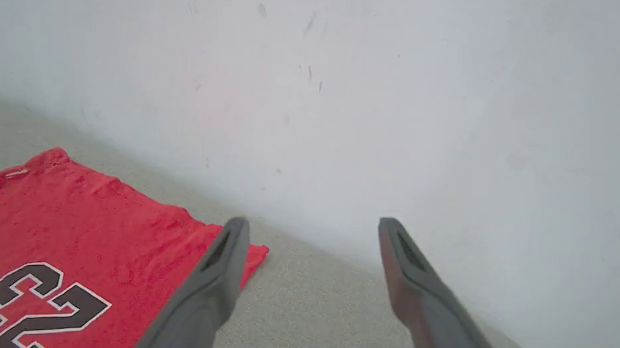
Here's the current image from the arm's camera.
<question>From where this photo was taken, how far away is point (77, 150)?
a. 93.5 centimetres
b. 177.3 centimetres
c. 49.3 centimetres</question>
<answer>c</answer>
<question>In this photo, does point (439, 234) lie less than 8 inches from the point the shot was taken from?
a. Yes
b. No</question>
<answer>b</answer>
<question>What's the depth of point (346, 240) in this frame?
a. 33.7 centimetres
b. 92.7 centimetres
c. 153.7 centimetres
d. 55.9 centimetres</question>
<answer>d</answer>
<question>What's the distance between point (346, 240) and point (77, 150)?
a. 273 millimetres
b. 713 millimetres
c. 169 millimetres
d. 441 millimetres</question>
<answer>d</answer>
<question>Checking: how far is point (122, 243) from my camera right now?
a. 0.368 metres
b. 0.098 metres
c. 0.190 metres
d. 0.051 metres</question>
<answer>a</answer>
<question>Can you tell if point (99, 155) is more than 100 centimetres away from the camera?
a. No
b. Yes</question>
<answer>a</answer>
